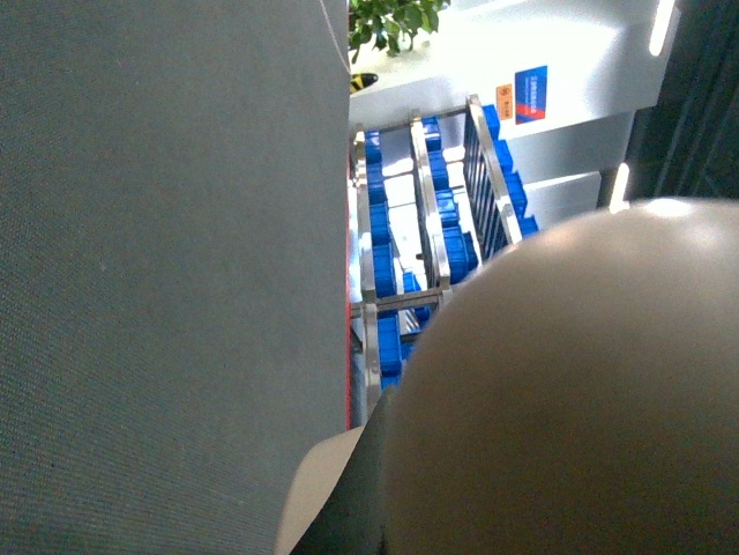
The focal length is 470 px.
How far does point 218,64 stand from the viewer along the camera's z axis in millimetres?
452

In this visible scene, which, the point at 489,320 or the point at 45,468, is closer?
the point at 489,320

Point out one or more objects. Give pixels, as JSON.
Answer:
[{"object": "distant steel rack", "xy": [427, 248]}]

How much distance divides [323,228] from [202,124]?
357 millimetres

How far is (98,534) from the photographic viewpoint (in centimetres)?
22.5

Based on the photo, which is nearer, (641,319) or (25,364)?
(641,319)

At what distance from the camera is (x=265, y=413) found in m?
0.427

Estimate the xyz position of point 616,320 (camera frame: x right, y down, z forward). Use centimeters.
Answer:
(3.1, 0.5, 6.1)

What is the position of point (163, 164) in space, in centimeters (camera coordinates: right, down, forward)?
(-15.4, -8.7, 32.8)

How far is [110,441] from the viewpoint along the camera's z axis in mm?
240

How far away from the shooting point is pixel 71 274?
232 millimetres

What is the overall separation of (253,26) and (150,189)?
0.365m

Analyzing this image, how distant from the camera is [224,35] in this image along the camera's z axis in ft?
1.563

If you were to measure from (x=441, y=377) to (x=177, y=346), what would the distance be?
10.99 inches

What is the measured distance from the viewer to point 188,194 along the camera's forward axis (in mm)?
356

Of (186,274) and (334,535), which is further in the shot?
(186,274)

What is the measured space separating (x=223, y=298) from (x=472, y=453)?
351 millimetres

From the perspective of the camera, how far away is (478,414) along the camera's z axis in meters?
0.065
